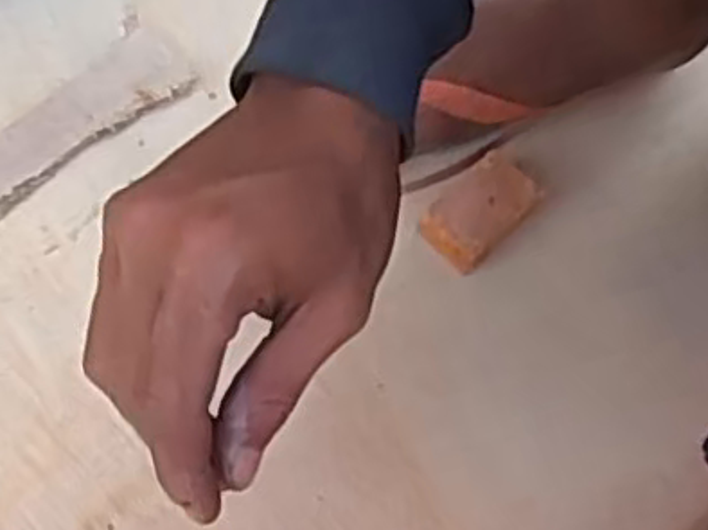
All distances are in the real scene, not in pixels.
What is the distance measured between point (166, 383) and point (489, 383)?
0.933 feet

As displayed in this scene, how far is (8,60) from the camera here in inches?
23.38

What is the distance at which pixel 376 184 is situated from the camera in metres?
0.304

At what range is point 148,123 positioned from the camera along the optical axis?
579mm

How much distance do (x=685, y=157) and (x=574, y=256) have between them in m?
0.087

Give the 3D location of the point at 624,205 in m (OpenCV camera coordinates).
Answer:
(0.141, -0.031, 0.571)

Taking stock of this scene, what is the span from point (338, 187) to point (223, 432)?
74 mm

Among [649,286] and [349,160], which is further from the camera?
[649,286]

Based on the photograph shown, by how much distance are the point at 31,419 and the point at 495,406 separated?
0.734 feet

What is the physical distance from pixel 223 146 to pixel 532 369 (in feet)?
0.914

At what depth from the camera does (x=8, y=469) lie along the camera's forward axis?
486 millimetres

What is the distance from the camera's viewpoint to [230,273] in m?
0.266

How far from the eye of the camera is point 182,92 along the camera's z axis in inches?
23.10

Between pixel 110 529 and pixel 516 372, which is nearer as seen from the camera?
pixel 110 529

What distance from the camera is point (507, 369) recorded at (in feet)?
1.740

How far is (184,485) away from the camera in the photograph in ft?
0.915

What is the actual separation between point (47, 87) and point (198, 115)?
8.7cm

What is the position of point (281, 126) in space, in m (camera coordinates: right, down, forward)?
(-0.020, -0.038, 0.297)

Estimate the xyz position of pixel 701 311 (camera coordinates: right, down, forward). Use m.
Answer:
(0.171, 0.023, 0.542)

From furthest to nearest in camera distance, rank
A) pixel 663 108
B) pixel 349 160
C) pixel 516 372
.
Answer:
1. pixel 663 108
2. pixel 516 372
3. pixel 349 160

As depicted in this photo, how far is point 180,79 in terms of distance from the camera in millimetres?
589

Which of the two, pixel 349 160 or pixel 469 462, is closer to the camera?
pixel 349 160

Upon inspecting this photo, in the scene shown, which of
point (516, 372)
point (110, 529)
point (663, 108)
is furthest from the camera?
point (663, 108)
